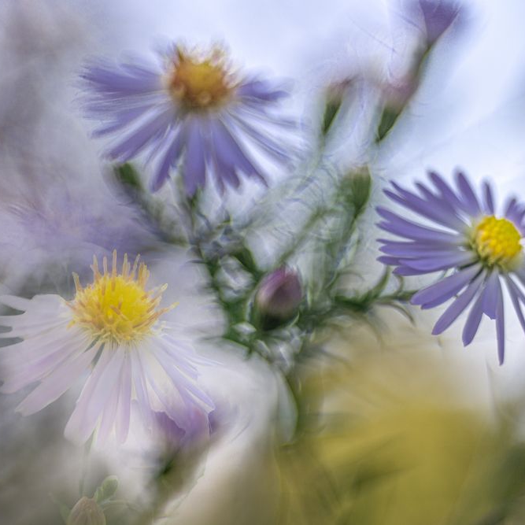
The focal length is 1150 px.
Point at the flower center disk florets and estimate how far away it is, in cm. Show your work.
Location: (117, 302)
Opposite edges: (71, 308), (160, 296)
Apparent size = √((160 − 71)² + (308 − 296)²) = 90 px
Real size ≈ 1.1 cm
Distance = focal length × real size / apparent size = 1150 × 1.1 / 90 = 14.1 cm
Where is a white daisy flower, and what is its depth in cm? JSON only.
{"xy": [101, 354], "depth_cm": 13.4}
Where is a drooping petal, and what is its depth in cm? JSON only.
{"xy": [445, 288], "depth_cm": 14.0}
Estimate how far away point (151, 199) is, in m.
0.149
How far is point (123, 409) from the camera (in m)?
0.121
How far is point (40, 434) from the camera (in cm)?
17.2
